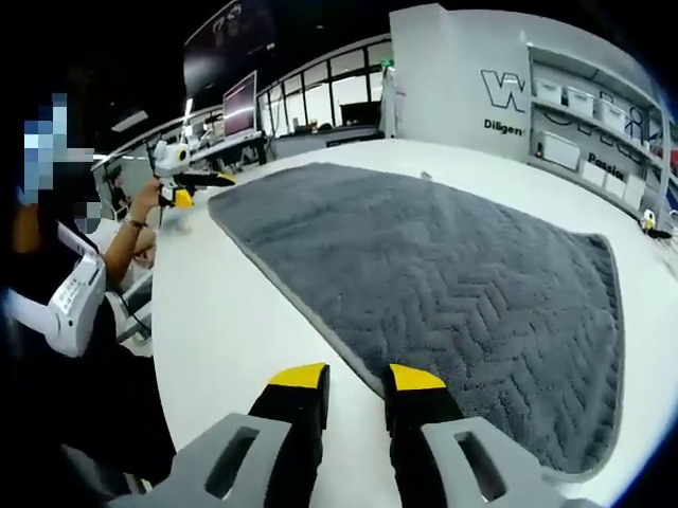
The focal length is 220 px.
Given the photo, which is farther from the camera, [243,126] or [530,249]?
[243,126]

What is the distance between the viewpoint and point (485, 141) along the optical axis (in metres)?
1.948

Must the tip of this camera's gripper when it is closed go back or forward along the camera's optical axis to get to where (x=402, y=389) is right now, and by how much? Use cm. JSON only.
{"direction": "back", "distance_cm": 4.5}

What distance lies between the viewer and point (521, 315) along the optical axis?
132mm

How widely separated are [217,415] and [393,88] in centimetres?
299.3

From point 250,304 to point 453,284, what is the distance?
0.172m

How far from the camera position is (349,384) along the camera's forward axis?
11.9 centimetres

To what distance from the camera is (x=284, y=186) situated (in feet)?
1.448

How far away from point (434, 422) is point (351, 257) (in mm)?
167

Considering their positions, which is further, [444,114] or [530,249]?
[444,114]

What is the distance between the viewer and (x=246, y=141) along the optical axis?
2.018ft

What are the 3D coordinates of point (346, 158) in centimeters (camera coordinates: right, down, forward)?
(-1.4, -34.6, 67.7)

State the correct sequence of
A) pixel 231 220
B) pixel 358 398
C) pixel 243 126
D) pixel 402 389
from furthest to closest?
pixel 243 126
pixel 231 220
pixel 358 398
pixel 402 389

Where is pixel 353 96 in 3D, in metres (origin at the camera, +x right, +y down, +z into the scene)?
(0.039, -3.157, 3.379)

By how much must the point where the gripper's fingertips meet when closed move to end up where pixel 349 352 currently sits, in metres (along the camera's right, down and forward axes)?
(-0.013, 0.002, 0.008)

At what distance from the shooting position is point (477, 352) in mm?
118

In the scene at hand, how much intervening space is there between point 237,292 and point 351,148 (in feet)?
2.833

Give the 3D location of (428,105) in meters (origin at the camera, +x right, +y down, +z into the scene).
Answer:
(0.940, -1.935, 2.114)

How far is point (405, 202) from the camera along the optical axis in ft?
1.014

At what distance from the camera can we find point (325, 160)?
0.666m

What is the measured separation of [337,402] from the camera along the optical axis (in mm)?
110

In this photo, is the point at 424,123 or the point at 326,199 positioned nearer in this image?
the point at 326,199

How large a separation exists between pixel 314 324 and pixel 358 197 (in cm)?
23.5

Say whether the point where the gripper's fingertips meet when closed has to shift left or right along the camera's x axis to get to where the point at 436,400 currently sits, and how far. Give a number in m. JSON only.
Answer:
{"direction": "right", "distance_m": 0.022}

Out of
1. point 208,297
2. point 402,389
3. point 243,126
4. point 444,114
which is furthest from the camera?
point 444,114

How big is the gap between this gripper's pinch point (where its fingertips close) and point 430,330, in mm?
44

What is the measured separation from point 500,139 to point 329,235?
2673mm
